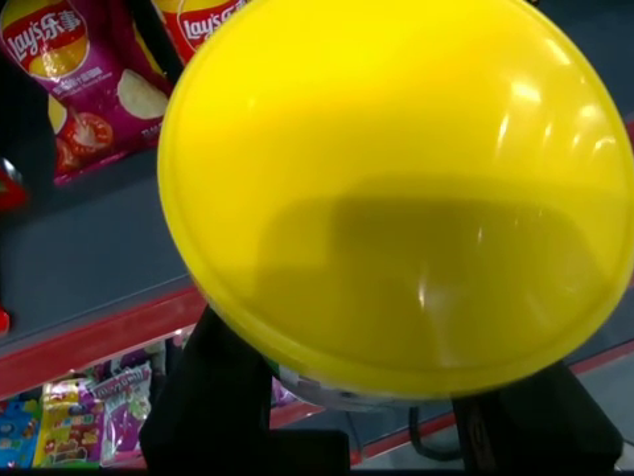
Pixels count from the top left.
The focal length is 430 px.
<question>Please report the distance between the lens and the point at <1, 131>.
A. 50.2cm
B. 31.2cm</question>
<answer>A. 50.2cm</answer>
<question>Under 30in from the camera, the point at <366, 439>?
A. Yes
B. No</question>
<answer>B. No</answer>
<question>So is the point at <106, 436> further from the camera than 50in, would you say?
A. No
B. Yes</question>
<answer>A. No</answer>
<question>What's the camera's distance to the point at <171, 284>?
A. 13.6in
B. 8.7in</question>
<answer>A. 13.6in</answer>
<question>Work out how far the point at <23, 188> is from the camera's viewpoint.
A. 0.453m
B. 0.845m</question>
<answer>A. 0.453m</answer>
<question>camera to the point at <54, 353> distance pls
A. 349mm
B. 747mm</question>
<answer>A. 349mm</answer>
